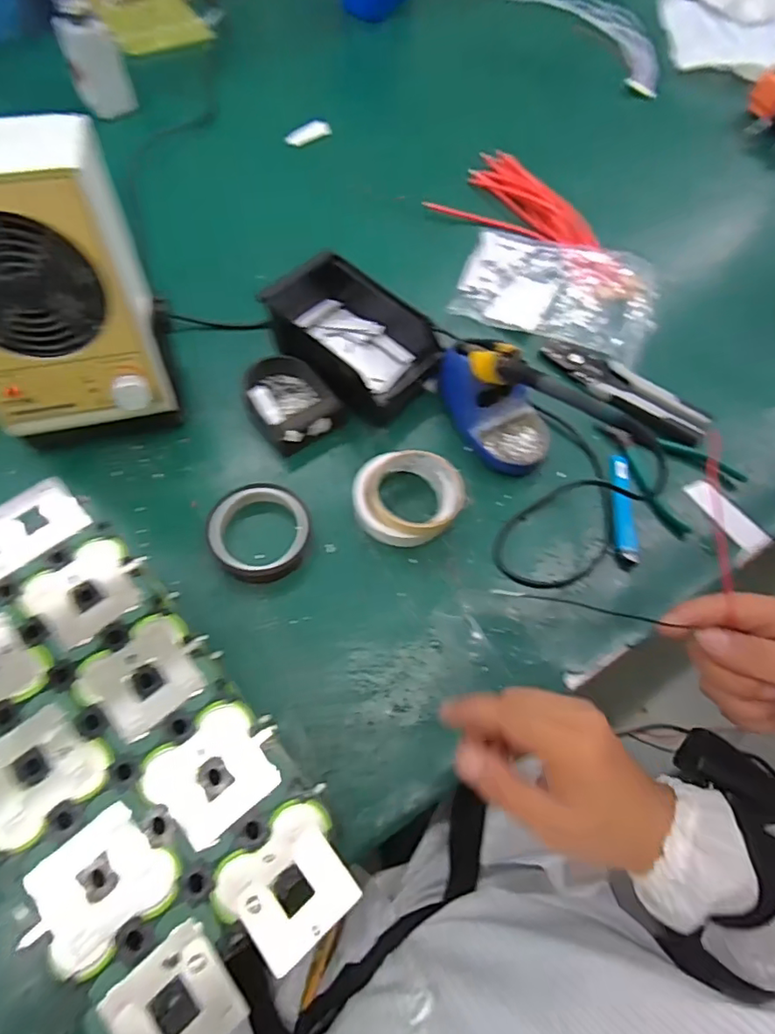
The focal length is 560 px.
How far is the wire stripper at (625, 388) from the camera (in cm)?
62.8
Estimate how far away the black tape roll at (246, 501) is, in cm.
52.1
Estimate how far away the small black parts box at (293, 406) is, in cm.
58.0
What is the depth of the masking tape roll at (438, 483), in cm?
54.0
